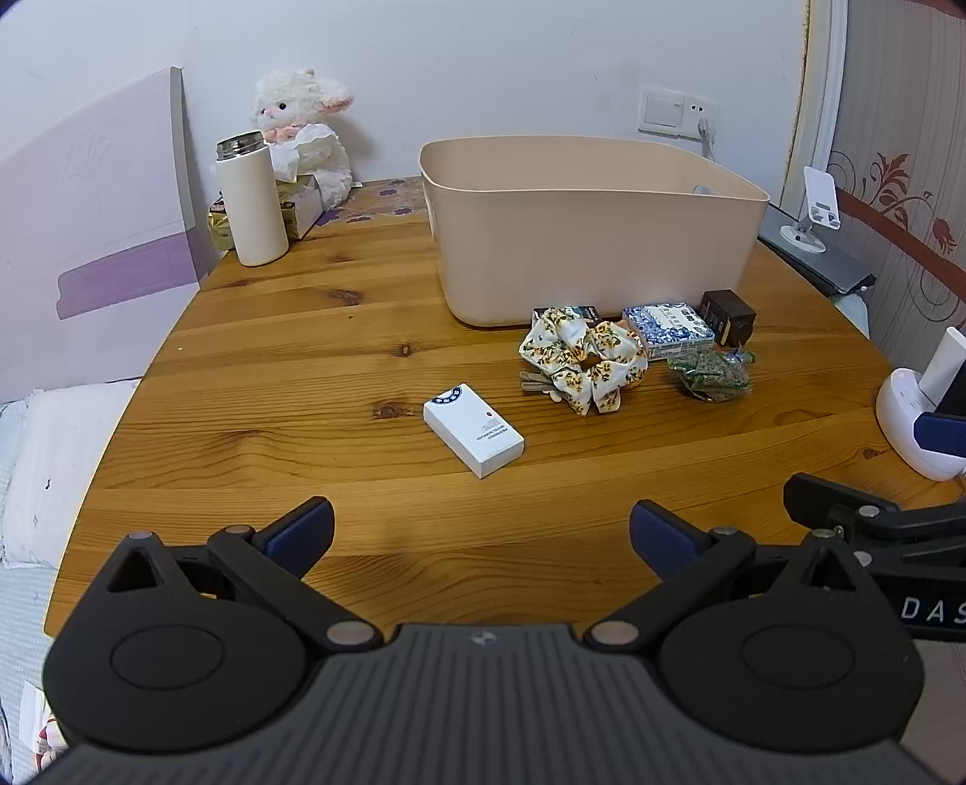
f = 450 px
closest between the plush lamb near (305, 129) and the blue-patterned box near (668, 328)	the blue-patterned box
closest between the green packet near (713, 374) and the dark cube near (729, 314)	the green packet
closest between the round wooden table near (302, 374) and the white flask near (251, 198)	the round wooden table
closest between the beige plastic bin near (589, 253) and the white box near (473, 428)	the white box
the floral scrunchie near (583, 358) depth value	27.5cm
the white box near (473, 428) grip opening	3.4cm
